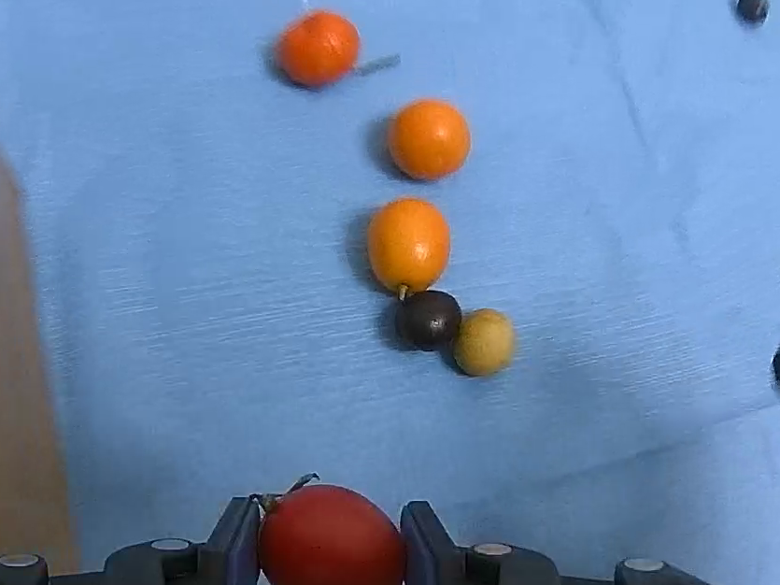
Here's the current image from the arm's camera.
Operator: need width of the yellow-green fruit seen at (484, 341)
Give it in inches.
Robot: Around 1.0 inches across.
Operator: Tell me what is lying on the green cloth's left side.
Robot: The cloth is blue, not green; a brown, wood-toned thing is at its left.
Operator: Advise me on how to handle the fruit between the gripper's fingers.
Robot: Hold it gently by its sides to avoid bruising it.
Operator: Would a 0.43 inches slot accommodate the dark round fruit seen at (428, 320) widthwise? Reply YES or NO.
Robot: NO
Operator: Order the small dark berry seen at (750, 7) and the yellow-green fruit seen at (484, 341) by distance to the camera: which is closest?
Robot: The yellow-green fruit sits closer.
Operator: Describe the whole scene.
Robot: Several small round fruits in orange, dark and yellowish tones lie on a blue cloth. A gripper at the bottom edge has a red, tomato-like fruit between its fingers. A brown surface or object shows along the left edge.
